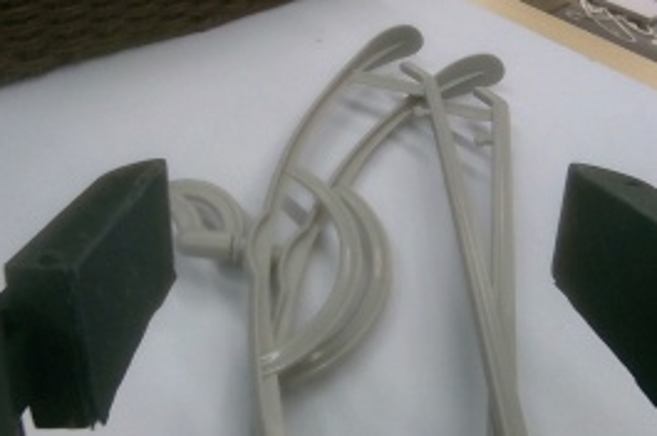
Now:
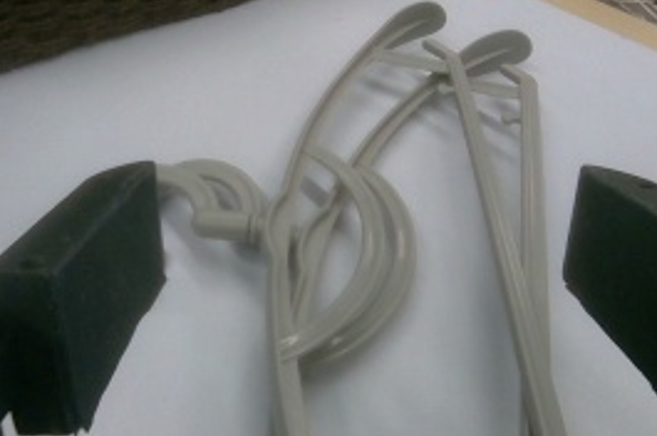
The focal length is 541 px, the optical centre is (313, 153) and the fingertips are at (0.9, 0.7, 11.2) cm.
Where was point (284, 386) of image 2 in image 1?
[264, 401]
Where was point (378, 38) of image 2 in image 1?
[357, 60]
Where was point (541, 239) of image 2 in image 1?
[510, 257]
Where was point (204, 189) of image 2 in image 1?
[188, 209]
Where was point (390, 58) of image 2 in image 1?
[369, 80]
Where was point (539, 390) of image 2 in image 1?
[505, 404]
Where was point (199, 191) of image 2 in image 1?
[183, 211]
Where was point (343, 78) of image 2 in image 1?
[323, 98]
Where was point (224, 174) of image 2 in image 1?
[207, 194]
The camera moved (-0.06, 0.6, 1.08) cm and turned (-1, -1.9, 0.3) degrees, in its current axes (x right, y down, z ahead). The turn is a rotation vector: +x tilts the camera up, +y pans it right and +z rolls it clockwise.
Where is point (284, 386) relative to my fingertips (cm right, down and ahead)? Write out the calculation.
In image 1: (264, 401)
Lens distortion: small
Without the rotation = (264, 401) rotated by (1, 1.9, -0.3) degrees = (284, 389)
Disparity in y = 389 - 386 = 3 px, too small to triangulate
Estimated depth ≈ 18.9 cm
Right of the camera = (x - centre x) × depth / focal length = (284 - 313) × 18.9 / 541 = -1.0 cm
Down from the camera = (y - centre y) × depth / focal length = (386 - 153) × 18.9 / 541 = 8.1 cm
Offset = (right, down, depth) - fingertips = (-1.0, 8.1, 18.9) - (0.9, 0.7, 11.2) = (-1.9, 7.4, 7.7) cm
Would the fingertips close on that exact spot? no
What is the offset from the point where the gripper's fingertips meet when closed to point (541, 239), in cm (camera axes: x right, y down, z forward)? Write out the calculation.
In image 1: (510, 257)
Lens distortion: small
Without the rotation = (510, 257) rotated by (1, 1.9, -0.3) degrees = (530, 247)
Disparity in x = 530 - 541 = -11 px
Pixels from centre = 530 - 313 = 217 px
Depth = (focal length × move right - pixels from centre × move ahead) / disparity = (541 × (-0.06) - 217 × 1.08) / (-11) = (-32.46 - 234.36) / (-11) = -266.82 / (-11) = 24.3 cm
Right of the camera = (x - centre x) × depth / focal length = (541 - 313) × 24.3 / 541 = 10.2 cm
Down from the camera = (y - centre y) × depth / focal length = (239 - 153) × 24.3 / 541 = 3.9 cm
Offset = (right, down, depth) - fingertips = (10.2, 3.9, 24.3) - (0.9, 0.7, 11.2) = (9.3, 3.2, 13.1) cm
Would the fingertips close on that exact spot? no
